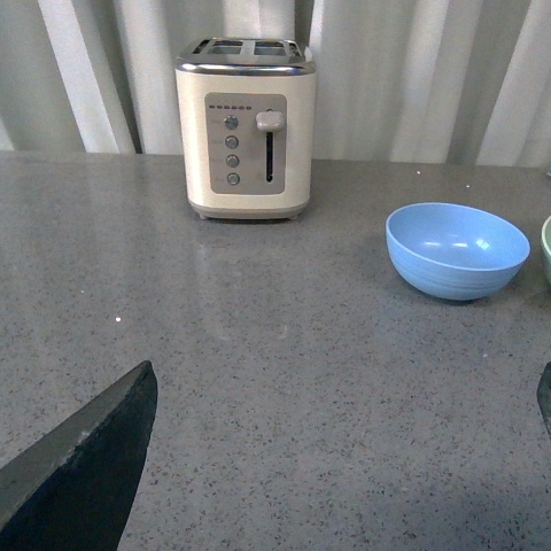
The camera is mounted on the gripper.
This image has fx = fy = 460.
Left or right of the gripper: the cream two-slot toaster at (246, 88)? Left
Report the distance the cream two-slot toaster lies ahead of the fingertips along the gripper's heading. 42.0 cm
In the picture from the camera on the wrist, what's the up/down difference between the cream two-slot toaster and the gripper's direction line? Up 0.8 cm
